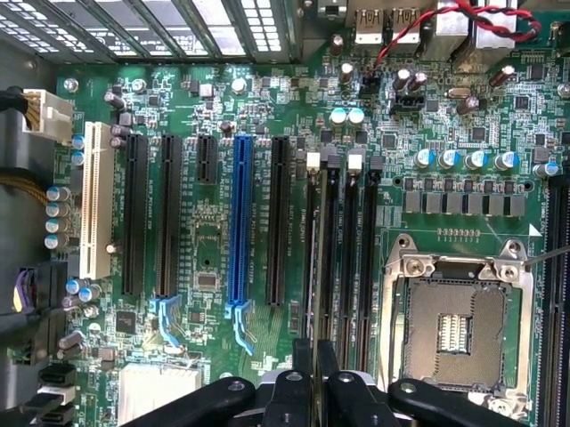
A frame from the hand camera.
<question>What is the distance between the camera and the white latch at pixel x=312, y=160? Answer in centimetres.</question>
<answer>17.4 centimetres</answer>
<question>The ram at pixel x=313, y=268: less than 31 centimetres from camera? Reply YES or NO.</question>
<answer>YES</answer>
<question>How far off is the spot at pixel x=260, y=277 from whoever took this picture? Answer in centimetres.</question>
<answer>19.5 centimetres</answer>
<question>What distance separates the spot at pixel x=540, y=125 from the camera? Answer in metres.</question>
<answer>0.181 metres</answer>
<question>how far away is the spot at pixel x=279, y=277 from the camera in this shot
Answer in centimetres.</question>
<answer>19.0 centimetres</answer>
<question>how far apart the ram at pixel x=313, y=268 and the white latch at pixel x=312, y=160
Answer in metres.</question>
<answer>0.058 metres</answer>
